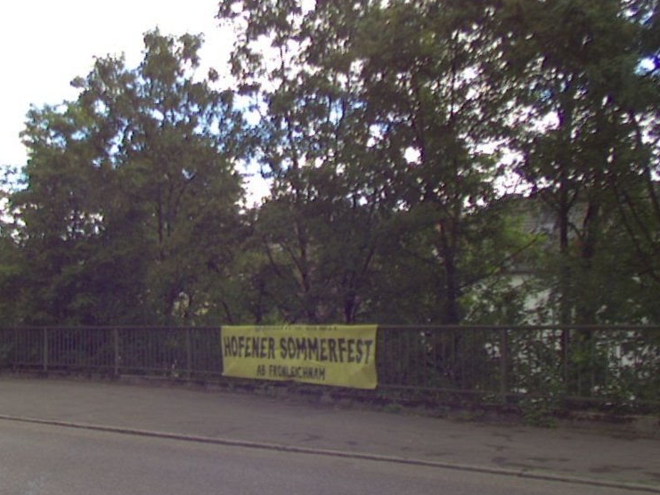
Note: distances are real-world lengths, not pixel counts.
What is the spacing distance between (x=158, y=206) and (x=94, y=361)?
12.7 feet

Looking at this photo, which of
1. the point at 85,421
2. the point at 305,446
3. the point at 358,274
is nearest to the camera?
the point at 305,446

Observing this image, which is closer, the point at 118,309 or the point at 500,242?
the point at 500,242

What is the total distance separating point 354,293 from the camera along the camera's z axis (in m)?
17.8

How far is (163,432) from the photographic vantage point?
35.4 ft

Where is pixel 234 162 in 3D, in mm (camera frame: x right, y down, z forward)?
(-2177, -1874, 20209)

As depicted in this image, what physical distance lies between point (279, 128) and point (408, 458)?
13.0 metres

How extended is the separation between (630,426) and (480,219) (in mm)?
7971

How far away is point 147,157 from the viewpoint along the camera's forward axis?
2102cm

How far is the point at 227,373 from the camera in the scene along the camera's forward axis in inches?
752

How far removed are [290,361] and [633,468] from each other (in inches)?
279

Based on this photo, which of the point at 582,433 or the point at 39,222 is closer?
the point at 582,433

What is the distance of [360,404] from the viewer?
43.9ft

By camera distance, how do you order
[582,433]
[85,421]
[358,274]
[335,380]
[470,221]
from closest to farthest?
[582,433] → [85,421] → [335,380] → [358,274] → [470,221]

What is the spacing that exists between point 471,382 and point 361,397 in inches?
89.2

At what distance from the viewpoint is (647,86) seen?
10.7m

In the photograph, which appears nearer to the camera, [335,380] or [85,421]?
[85,421]

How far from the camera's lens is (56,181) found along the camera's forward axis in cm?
2060

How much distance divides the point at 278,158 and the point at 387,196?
2.79 m

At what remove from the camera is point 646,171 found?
11783mm

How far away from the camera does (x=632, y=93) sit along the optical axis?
1027 cm

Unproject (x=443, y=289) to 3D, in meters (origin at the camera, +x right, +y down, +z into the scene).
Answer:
(2.13, 0.82, 18.18)

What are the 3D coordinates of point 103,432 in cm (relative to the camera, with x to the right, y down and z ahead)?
(-284, 227, 1087)
